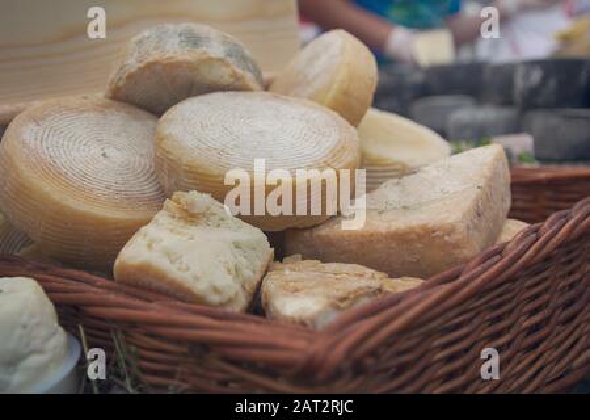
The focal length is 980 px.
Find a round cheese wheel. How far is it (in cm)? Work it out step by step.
Position in the image: (248, 142)
Edge pixels: (159, 142), (358, 155)
Apparent span = √((358 - 159)² + (155 - 142)²) = 199 px
Real span ≈ 17.6 cm
Depth = focal length × real span / apparent span = 980 × 17.6 / 199 = 86.7 cm
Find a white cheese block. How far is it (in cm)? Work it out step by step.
Position in the image: (421, 218)
Edge pixels: (287, 252), (508, 187)
Apparent span = √((508 - 287)² + (252 - 187)²) = 230 px
Real span ≈ 19.8 cm
Depth = focal length × real span / apparent span = 980 × 19.8 / 230 = 84.4 cm
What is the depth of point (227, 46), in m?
0.935
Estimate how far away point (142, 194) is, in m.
0.869
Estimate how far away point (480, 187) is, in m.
0.855
